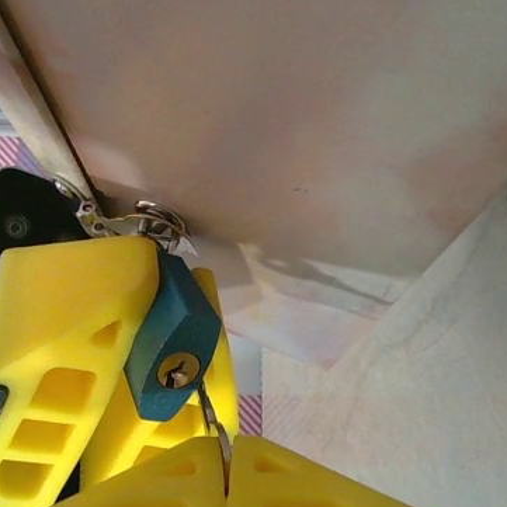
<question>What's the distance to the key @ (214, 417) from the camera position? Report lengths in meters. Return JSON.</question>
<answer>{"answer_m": 0.117}</answer>
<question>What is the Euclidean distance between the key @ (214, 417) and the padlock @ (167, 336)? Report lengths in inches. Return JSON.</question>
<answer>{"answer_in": 1.2}</answer>
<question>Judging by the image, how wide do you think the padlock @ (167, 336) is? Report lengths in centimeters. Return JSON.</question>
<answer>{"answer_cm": 1.5}</answer>
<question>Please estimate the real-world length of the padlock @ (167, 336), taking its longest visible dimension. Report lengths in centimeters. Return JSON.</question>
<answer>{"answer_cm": 2.8}</answer>
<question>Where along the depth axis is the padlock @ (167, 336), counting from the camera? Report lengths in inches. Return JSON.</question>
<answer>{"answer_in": 3.8}</answer>
